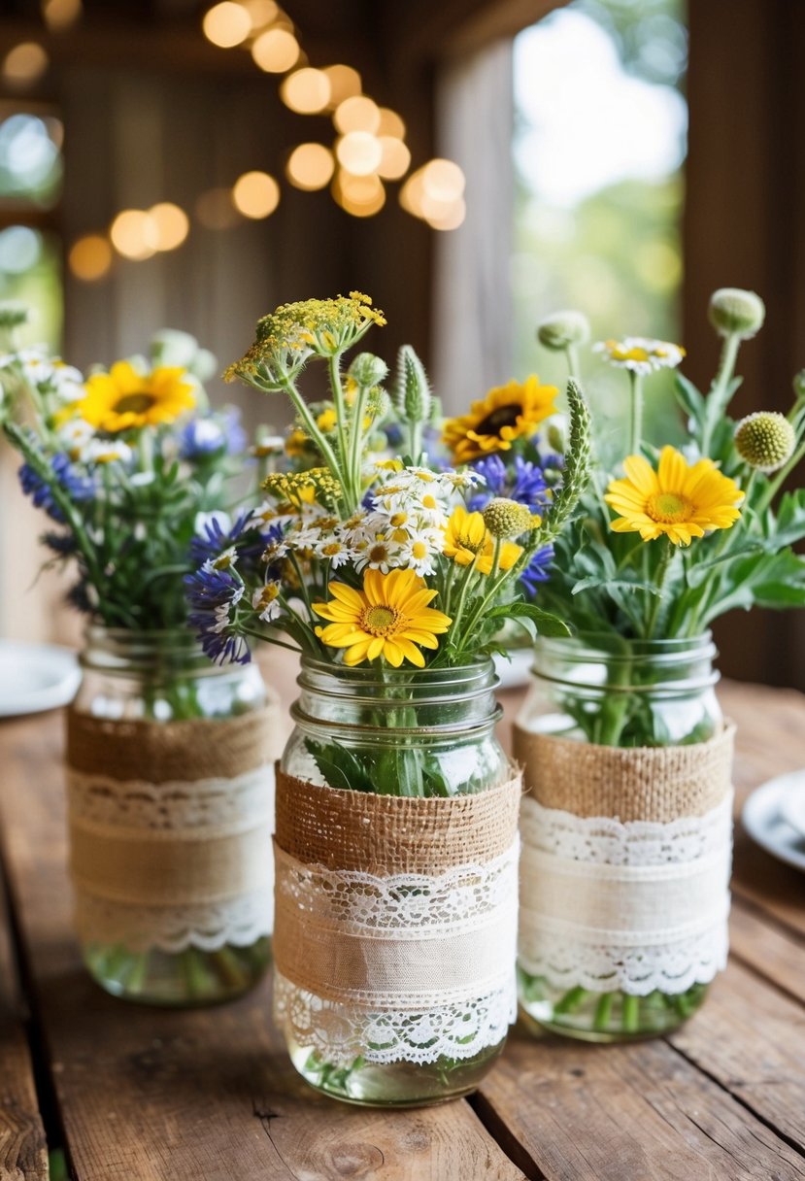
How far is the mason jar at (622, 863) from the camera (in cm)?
63.6
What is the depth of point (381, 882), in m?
0.562
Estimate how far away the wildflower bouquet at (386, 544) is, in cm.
54.6
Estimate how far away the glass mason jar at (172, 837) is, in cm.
71.2
